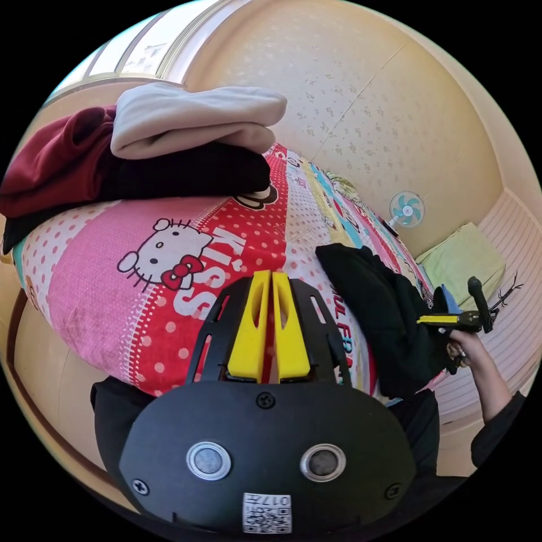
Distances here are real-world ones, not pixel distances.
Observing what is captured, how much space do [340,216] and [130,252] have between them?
64.6cm

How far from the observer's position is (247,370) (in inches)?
2.39

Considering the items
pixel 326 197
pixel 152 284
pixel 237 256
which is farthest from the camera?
pixel 326 197

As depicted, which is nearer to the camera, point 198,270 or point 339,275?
point 198,270

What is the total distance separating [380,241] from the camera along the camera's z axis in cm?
71.9

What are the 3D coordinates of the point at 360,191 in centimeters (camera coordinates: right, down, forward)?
(90.9, -87.4, 138.5)

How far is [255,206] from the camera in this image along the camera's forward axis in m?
0.282

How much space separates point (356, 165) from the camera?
1217 millimetres

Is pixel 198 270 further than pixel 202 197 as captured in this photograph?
No

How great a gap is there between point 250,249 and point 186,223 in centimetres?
8.8

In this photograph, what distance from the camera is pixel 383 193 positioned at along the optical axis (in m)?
1.330

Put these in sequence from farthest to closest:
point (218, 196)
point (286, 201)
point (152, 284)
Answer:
1. point (286, 201)
2. point (218, 196)
3. point (152, 284)

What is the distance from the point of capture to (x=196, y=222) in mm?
181

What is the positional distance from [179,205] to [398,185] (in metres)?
1.980

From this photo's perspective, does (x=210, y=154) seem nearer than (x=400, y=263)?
Yes

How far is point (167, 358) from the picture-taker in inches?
3.91

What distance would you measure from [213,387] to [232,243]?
0.162 metres

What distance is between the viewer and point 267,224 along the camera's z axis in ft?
0.847

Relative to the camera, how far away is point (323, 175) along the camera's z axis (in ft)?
3.716

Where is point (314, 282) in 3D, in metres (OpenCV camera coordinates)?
(0.059, 0.009, 0.224)

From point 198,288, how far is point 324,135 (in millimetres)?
1685

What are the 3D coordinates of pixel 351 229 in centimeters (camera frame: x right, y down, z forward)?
(29.3, -17.3, 54.3)

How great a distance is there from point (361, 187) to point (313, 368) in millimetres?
1837
